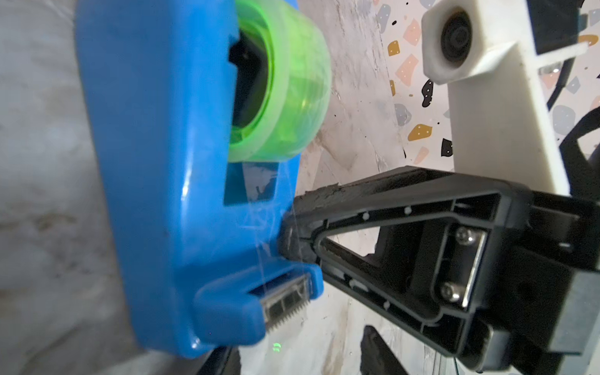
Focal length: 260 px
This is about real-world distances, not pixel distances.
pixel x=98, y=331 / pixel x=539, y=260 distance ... 13.6cm
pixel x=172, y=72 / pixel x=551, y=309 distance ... 12.4cm
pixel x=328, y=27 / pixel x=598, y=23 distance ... 41.5cm
